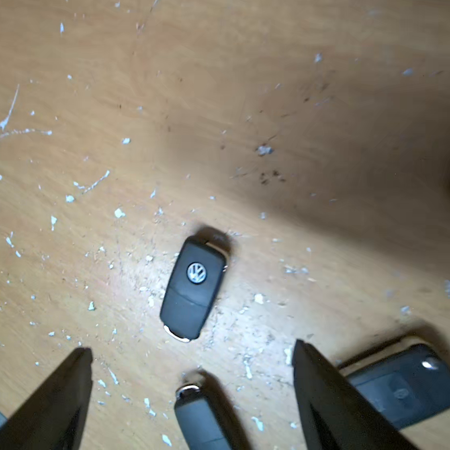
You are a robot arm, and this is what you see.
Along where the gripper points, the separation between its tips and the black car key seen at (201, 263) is 8 centimetres.
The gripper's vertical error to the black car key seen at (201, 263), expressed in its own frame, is 2 centimetres down.
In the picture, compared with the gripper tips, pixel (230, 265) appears higher.
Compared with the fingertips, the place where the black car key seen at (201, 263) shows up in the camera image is higher.
